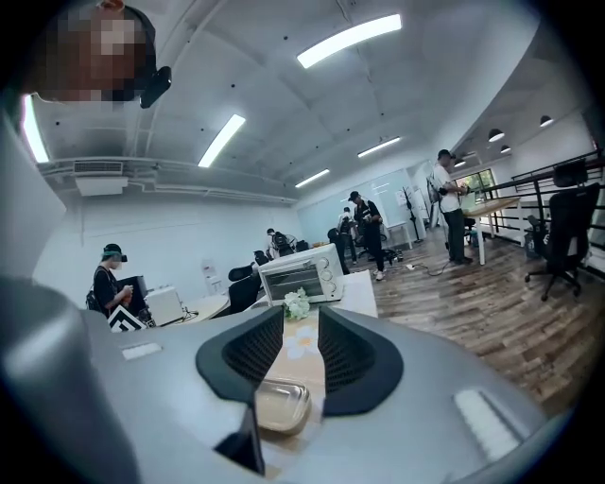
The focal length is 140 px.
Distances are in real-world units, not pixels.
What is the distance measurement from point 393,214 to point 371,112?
301.5 centimetres

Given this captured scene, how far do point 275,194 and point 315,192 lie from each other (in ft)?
4.99

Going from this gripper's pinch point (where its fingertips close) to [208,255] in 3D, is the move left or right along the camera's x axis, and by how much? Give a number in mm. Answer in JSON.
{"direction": "left", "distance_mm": 2135}

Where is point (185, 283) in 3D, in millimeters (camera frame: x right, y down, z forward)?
(-2387, 966, 2500)

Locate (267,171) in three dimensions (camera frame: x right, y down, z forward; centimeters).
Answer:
(-106.8, -232.1, 470.9)

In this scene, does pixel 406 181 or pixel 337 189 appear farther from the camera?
pixel 337 189

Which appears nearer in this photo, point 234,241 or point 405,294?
point 405,294

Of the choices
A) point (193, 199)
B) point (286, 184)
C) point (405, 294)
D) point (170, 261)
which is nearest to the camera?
point (405, 294)

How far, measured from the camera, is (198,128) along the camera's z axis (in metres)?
2.04

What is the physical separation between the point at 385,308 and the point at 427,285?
736mm

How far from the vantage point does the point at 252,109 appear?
2.15 meters

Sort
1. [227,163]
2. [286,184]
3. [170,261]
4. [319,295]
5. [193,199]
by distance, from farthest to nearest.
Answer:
[286,184]
[227,163]
[193,199]
[170,261]
[319,295]

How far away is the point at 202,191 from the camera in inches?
112.76

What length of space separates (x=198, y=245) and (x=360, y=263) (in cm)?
428.2

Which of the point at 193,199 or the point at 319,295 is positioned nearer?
the point at 319,295

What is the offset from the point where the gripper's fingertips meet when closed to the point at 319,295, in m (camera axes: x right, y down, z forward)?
(0.114, 0.235, 0.572)

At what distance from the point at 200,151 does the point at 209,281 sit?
3.00 metres

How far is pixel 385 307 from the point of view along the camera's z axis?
157.4cm

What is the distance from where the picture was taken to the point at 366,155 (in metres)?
4.17

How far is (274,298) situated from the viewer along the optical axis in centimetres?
78.8

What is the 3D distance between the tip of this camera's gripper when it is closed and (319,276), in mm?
592

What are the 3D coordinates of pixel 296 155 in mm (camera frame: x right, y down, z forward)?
(-68, -2662, 4264)

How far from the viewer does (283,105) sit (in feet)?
7.46

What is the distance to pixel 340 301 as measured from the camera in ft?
2.18

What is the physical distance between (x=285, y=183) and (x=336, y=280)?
15.143 ft

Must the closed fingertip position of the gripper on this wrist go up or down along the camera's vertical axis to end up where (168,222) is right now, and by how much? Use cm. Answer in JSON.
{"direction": "up", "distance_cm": 38.2}

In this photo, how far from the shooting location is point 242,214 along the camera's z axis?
414.6 cm
